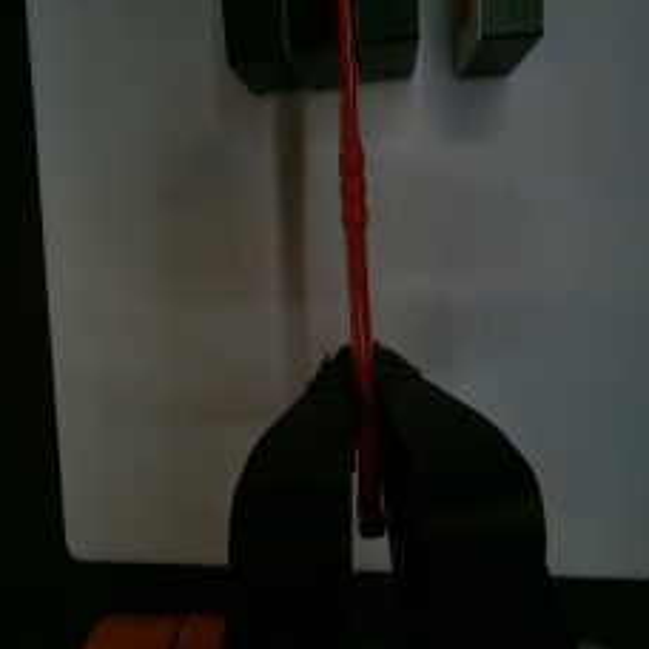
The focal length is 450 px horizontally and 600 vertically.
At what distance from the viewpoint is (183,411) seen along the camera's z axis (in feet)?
0.653

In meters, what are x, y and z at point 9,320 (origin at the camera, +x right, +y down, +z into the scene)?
(-0.141, -0.001, 0.204)

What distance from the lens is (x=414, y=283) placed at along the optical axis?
0.599 ft

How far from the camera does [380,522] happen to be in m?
0.101

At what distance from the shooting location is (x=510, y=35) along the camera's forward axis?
13.7 centimetres

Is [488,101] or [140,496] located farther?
[140,496]

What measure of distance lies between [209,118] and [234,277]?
50 mm

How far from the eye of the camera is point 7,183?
197 millimetres

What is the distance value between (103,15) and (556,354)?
0.706 feet

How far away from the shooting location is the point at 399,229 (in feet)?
0.594

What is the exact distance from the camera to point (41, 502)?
0.694ft

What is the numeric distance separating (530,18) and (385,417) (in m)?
0.108

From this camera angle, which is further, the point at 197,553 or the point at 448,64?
the point at 197,553

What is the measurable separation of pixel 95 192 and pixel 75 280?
0.031 meters

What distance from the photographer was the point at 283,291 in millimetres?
189

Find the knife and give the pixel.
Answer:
(348,177)

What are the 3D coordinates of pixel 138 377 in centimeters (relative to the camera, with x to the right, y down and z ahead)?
(-8.2, 1.7, 20.0)
